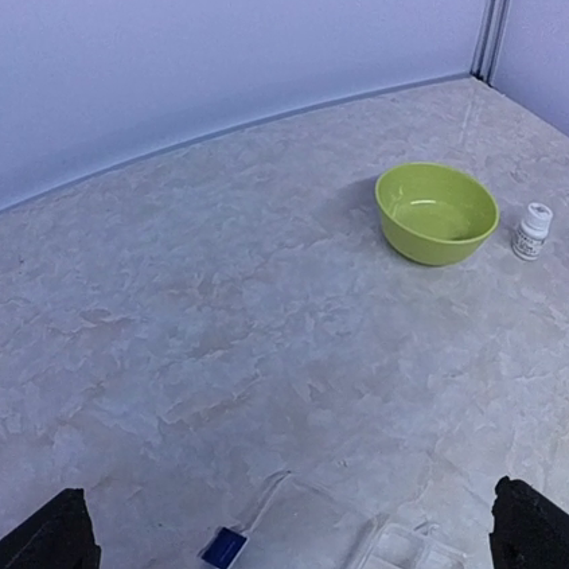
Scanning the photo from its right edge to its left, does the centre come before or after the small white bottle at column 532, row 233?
after

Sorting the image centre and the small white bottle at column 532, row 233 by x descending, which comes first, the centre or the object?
the object

